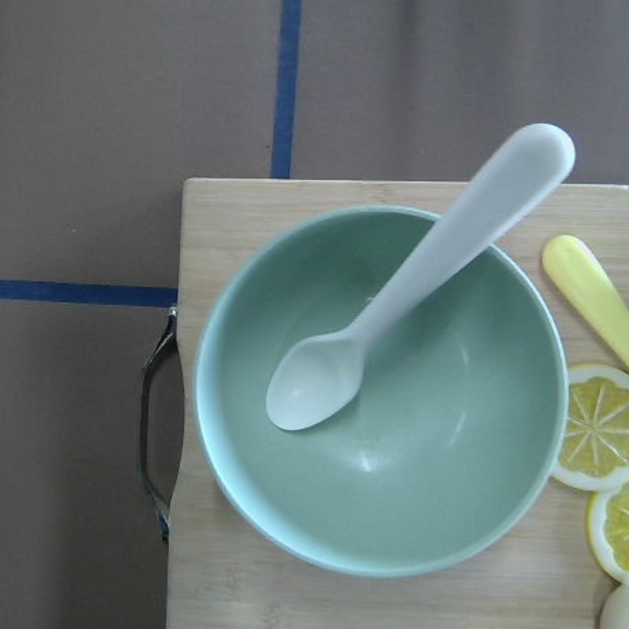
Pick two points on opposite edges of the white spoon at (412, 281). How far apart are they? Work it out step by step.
Physical size ≈ 16.2 cm
Edge pixels: (273, 421), (563, 132)
Apparent size = √((563 - 273)² + (421 - 132)²) = 409 px
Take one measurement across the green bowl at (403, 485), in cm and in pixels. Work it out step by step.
Physical size ≈ 13.4 cm
Edge pixels: (381, 208), (381, 576)
Apparent size = 576 - 208 = 368 px
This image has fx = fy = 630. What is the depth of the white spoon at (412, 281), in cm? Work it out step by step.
Distance from the camera = focal length · physical size / apparent size = 630 · 16.2 / 409 = 25.0 cm
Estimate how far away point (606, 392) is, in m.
0.299
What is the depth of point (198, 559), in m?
0.311
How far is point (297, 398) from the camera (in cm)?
27.9
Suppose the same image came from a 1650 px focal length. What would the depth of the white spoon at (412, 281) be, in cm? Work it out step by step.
Distance from the camera = focal length · physical size / apparent size = 1650 · 16.2 / 409 = 65.4 cm
